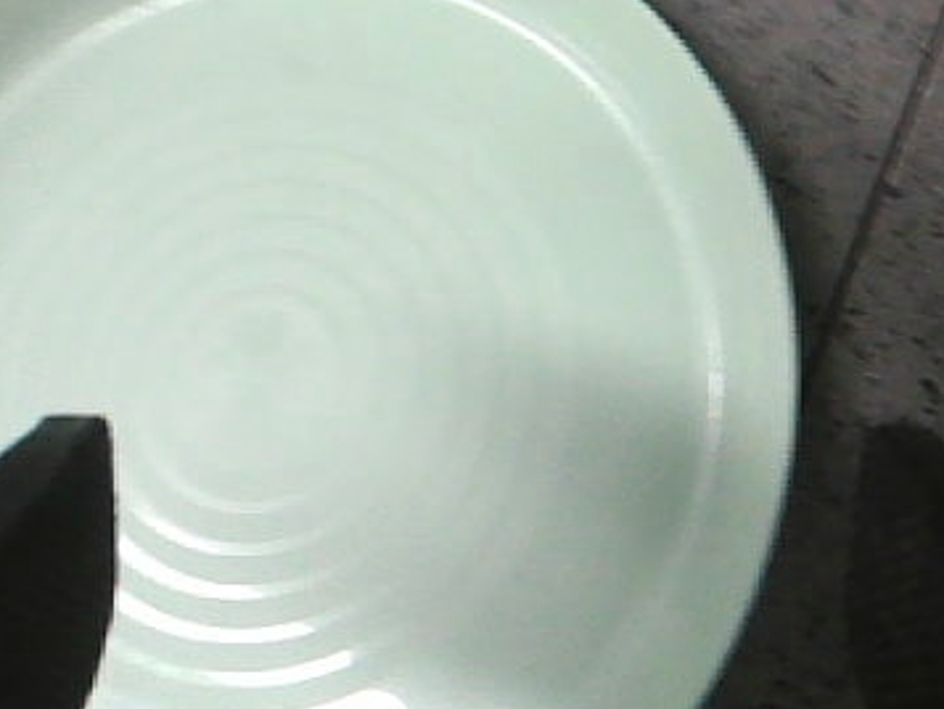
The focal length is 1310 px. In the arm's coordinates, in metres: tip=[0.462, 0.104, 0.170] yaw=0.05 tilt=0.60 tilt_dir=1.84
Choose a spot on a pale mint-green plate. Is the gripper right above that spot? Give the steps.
Pale mint-green plate: pixel (315, 178)
Where the gripper would land: (572, 496)
Gap right in the picture ≈ -0.049 m
Gap up in the picture ≈ 0.058 m
Picture right, in the arm's axes = (cos(yaw), sin(yaw)) = (cos(0.05), sin(0.05)) = (0.999, 0.050)
Picture up, in the arm's axes = (-sin(yaw), cos(yaw)) = (-0.050, 0.999)
Move = gap right × picture right + gap up × picture up = -0.049 × (0.999, 0.050) + 0.058 × (-0.050, 0.999) = (-0.052, 0.055) m
Goal = tip + move = (0.462, 0.104) + (-0.052, 0.055) = (0.410, 0.159) m
Length of the move = √((-0.052)² + 0.055²) = 0.076 m
Lined up (within 0.02 m)? 0.076 ≥ 0.02, so no
